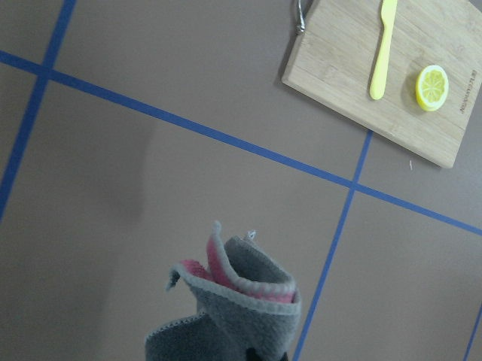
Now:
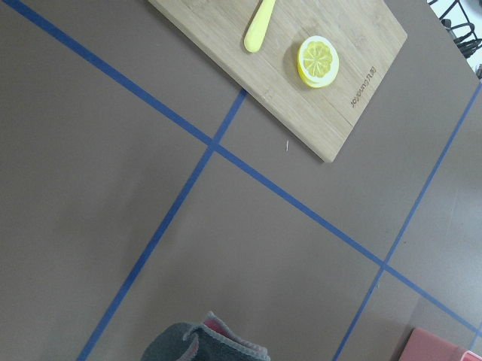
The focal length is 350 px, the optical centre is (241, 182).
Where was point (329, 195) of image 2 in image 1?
[450, 195]
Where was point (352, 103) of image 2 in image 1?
[461, 109]
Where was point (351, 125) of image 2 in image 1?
[463, 129]
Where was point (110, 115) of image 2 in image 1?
[276, 189]
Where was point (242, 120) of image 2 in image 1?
[373, 157]
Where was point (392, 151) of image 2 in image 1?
out of view
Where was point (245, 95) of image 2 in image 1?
[372, 134]
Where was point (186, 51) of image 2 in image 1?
[322, 115]
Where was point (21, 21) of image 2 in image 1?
[203, 139]
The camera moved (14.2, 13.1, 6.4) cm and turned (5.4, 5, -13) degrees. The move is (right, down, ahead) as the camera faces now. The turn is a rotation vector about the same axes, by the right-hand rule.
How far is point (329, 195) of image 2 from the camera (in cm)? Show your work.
In image 1: (450, 195)
Lens distortion: small
With the camera's turn undone = (450, 195) rotated by (-5.4, -5, 13) degrees = (402, 269)
Shift in y = 269 - 195 = 74 px
Pixels from centre = 269 - 182 = 87 px
Depth = (focal length * move down - pixels from centre * move ahead) / shift = (350 * 13.1 - 87 * 6.4) / 74 = (4585 - 556.8) / 74 = 4028.2 / 74 = 54.4 cm
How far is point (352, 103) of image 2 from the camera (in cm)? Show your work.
In image 1: (461, 109)
Lens distortion: small
With the camera's turn undone = (461, 109) rotated by (-5.4, -5, 13) degrees = (425, 190)
Shift in y = 190 - 103 = 87 px
Pixels from centre = 190 - 182 = 8 px
Depth = (focal length * move down - pixels from centre * move ahead) / shift = (350 * 13.1 - 8 * 6.4) / 87 = (4585 - 51.2) / 87 = 4533.8 / 87 = 52.1 cm
